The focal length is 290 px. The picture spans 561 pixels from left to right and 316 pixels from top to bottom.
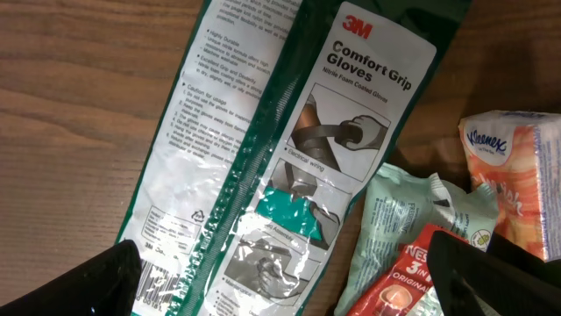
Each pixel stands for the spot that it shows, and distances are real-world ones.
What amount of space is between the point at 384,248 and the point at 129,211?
6.50 inches

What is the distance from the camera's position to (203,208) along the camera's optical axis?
0.18m

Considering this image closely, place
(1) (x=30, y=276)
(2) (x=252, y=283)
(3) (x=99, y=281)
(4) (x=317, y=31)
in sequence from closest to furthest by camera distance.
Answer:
(3) (x=99, y=281) → (4) (x=317, y=31) → (2) (x=252, y=283) → (1) (x=30, y=276)

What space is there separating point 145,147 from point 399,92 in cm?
16.0

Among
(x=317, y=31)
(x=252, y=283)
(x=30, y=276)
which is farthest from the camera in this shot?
(x=30, y=276)

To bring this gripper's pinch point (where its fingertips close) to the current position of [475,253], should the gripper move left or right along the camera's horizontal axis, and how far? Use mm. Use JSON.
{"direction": "right", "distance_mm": 54}

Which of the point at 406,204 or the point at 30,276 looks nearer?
the point at 406,204

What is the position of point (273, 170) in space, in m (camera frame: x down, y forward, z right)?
(0.008, 0.171, -0.003)

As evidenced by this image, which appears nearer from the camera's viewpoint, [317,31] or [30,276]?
[317,31]

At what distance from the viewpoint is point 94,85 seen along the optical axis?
0.18m

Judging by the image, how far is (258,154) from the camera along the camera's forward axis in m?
0.17

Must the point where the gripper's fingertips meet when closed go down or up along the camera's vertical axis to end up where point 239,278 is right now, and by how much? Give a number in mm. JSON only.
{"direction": "down", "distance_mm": 44}

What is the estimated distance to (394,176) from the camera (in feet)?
0.57

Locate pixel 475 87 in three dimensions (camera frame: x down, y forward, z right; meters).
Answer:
(-0.044, 0.178, 0.125)

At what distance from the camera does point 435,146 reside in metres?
0.18

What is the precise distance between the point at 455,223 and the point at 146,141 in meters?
0.20

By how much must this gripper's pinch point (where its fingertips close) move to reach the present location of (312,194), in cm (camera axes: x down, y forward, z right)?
(-1.3, 7.3, 2.1)

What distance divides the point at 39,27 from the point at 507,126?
0.894 feet

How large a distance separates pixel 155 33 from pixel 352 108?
0.13m

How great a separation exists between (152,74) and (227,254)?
4.87 inches

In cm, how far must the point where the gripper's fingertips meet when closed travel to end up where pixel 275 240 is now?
8.5

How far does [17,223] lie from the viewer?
197 millimetres

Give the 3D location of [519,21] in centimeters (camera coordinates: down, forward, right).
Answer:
(-8.1, 17.0, 14.5)

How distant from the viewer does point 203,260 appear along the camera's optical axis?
0.606ft

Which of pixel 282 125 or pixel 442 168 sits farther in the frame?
pixel 442 168

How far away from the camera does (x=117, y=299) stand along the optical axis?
0.274 feet

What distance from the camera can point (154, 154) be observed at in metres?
0.18
